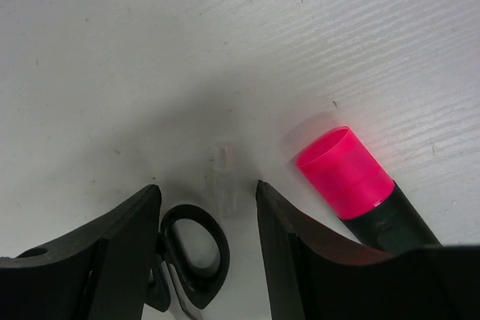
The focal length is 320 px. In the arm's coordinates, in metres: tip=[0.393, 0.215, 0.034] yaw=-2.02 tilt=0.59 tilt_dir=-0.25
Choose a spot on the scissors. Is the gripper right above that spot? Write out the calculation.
Scissors: at (195, 286)
Going straight down, the gripper lands at: (209, 186)
Gap right in the picture ≈ -0.008 m
Gap up in the picture ≈ -0.055 m
Picture right, in the arm's axes = (cos(yaw), sin(yaw)) = (cos(-2.02), sin(-2.02)) = (-0.434, -0.901)
Picture up, in the arm's axes = (-sin(yaw), cos(yaw)) = (0.901, -0.434)
Move = gap right * picture right + gap up * picture up = -0.008 * (-0.434, -0.901) + (-0.055) * (0.901, -0.434) = (-0.046, 0.031) m
Goal = tip + move = (0.393, 0.215) + (-0.046, 0.031) = (0.347, 0.246) m
Distance to move = sqrt((-0.046)^2 + 0.031^2) = 0.055 m
Lined up (within 0.02 m)? 0.055 >= 0.02, so no
